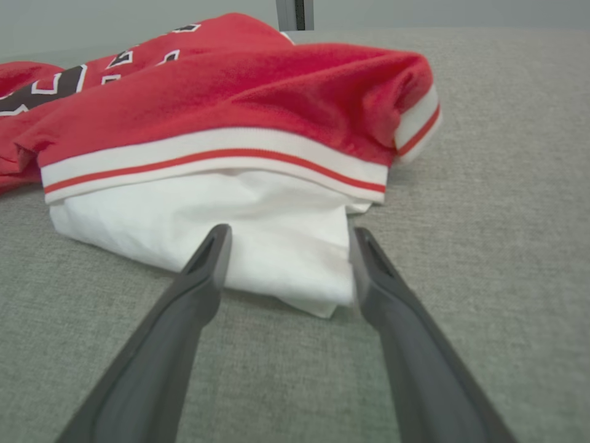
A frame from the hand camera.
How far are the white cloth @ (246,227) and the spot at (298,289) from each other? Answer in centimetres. Close to 3.3 cm.
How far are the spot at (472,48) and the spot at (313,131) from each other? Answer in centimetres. Close to 20.8 cm.
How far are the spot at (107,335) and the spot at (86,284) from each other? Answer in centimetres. Close to 2.7 cm.
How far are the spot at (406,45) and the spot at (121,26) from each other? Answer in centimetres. Close to 65.3 cm.
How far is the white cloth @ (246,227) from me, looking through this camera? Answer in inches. 4.7 in, roughly.
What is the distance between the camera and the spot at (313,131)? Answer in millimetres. Maybe 120 mm.
